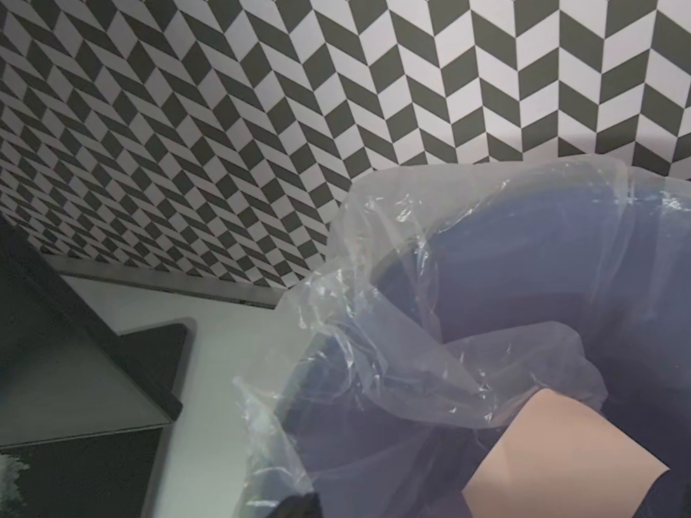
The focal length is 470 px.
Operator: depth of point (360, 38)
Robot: 30.0 centimetres.
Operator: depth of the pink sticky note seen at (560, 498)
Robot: 20.3 centimetres.
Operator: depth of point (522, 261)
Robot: 22.0 centimetres.
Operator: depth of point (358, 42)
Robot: 30.2 centimetres.
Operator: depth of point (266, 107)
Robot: 38.0 centimetres.
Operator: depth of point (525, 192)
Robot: 20.1 centimetres.
